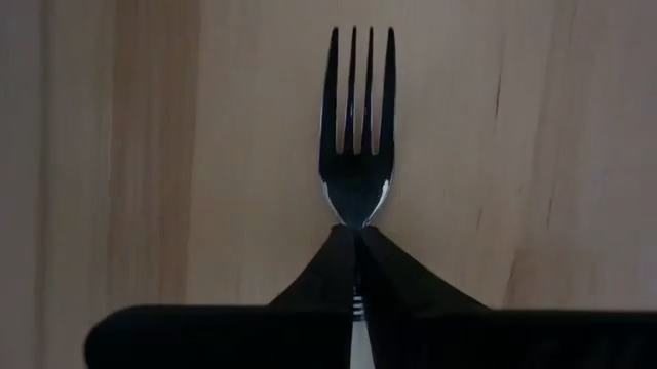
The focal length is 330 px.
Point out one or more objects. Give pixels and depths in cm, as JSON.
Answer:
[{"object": "white-handled fork", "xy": [355, 157], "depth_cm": 10.1}]

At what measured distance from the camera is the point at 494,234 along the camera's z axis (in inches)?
4.21

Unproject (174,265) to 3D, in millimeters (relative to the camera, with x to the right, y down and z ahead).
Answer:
(-52, 26, 109)

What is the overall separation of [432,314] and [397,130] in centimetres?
6.2

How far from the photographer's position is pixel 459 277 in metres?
0.109

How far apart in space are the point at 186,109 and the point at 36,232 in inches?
2.58

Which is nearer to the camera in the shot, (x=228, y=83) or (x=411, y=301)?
(x=411, y=301)

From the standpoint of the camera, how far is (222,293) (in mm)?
110

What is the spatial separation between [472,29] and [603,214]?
0.073 metres

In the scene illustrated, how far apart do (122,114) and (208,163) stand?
3.1 centimetres

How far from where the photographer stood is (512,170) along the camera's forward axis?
4.12 inches

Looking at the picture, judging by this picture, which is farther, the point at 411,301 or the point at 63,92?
the point at 63,92

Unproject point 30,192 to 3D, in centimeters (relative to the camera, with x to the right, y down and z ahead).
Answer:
(-9.8, 0.1, 10.7)

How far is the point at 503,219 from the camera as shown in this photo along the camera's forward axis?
4.19 inches

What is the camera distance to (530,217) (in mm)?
106

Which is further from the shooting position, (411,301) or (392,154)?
(392,154)

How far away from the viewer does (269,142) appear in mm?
105

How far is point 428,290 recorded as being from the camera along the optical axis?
0.064 meters
